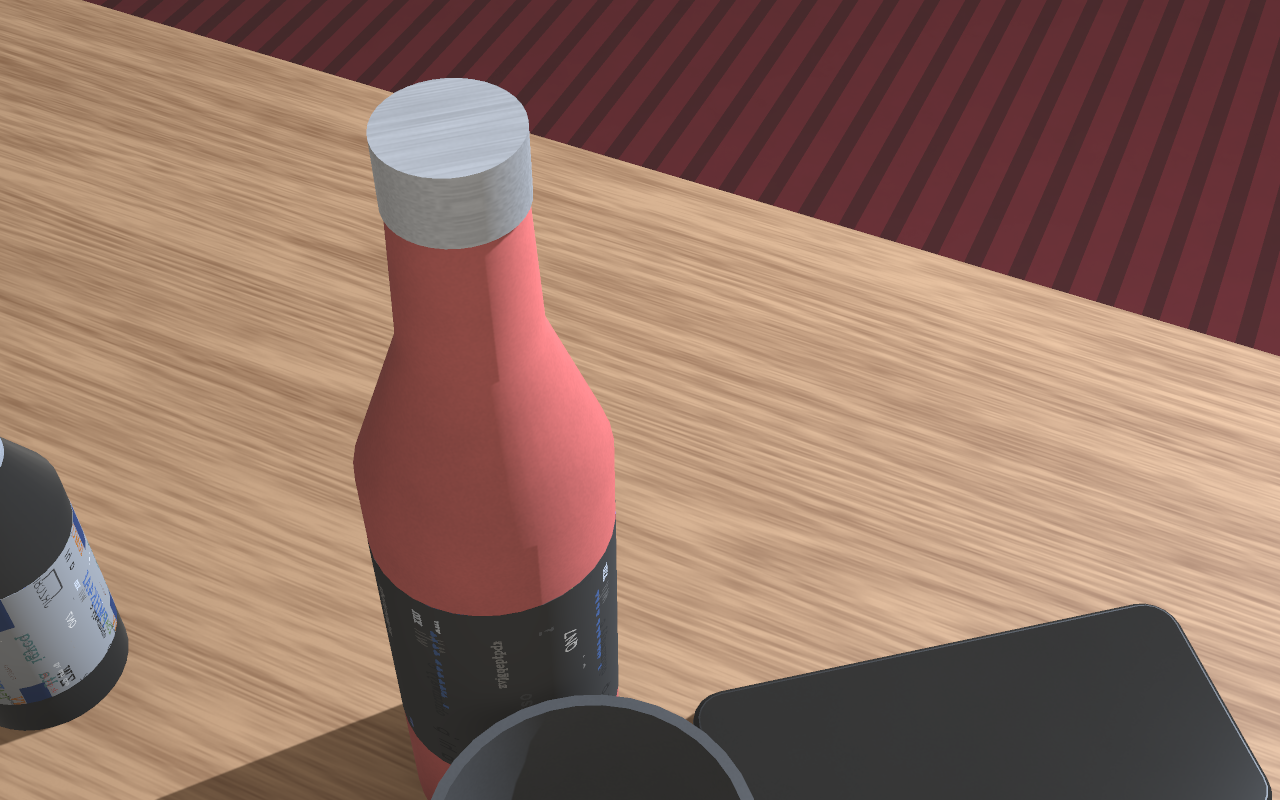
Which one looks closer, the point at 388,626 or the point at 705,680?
the point at 388,626

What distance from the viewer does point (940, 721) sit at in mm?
455

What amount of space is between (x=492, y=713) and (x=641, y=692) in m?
0.096

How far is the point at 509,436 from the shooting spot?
0.322 metres

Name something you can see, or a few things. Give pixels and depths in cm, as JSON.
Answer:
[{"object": "bottle", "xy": [479, 436], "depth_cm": 32.0}]

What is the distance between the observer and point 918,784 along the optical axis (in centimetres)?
44.1

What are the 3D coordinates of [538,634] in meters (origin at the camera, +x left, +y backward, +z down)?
(0.024, -0.361, 0.055)

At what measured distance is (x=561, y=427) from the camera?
33.1cm

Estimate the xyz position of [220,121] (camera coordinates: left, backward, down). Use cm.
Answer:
(17.9, -65.8, -11.9)

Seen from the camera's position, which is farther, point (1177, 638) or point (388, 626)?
point (1177, 638)

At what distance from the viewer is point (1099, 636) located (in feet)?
1.557

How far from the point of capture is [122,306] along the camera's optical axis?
0.583 meters

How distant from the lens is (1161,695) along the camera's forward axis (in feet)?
1.511

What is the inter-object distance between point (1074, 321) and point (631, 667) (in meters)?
0.225

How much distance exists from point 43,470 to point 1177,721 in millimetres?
333

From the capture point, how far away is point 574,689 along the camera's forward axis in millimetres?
388

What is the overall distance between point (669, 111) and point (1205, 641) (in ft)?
5.497
